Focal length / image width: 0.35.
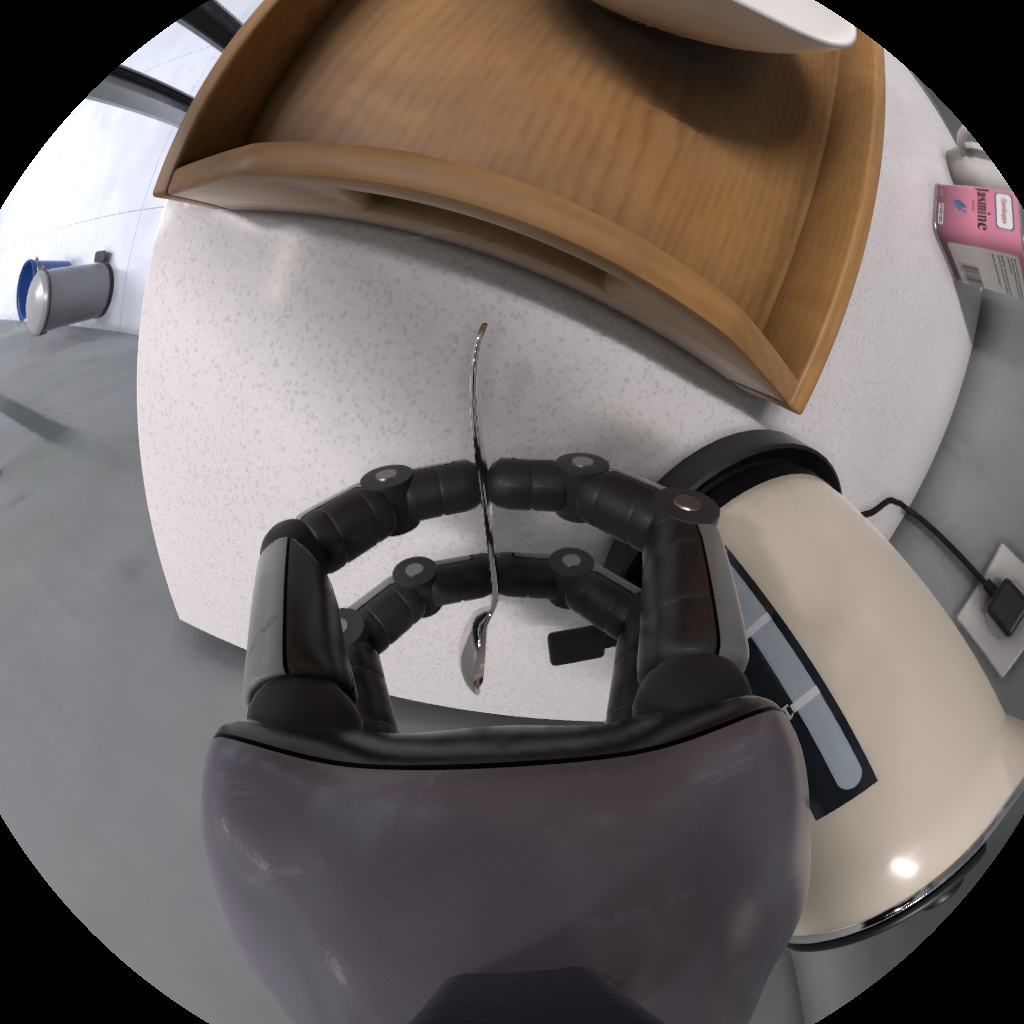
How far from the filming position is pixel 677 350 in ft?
0.45

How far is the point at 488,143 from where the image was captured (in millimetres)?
81

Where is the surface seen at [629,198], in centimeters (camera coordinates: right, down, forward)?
(4.5, -12.0, 9.5)

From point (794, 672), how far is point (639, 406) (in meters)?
0.12

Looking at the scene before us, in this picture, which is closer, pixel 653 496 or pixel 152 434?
pixel 653 496

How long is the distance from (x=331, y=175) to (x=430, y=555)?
0.17m

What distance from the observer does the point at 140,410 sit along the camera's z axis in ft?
0.40

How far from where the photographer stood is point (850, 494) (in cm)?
18.8

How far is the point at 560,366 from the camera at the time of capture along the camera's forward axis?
13.9cm

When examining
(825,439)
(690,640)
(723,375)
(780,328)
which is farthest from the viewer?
(825,439)

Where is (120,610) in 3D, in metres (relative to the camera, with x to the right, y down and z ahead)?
(-0.382, 0.096, 0.188)

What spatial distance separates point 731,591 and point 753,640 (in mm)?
74

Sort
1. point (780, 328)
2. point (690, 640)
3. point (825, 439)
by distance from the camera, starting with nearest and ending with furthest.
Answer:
point (690, 640), point (780, 328), point (825, 439)

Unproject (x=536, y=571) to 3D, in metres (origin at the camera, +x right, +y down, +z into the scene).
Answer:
(0.008, 0.020, 0.121)

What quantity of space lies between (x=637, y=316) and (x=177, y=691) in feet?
1.32

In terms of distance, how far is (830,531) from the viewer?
0.10m

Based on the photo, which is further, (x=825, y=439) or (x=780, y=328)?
(x=825, y=439)

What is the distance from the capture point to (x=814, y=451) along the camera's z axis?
0.466 ft

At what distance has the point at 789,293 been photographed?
0.11 m

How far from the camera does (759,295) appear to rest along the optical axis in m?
0.11

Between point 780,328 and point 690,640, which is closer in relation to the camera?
point 690,640

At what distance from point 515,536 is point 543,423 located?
60 millimetres

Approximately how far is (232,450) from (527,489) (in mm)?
155
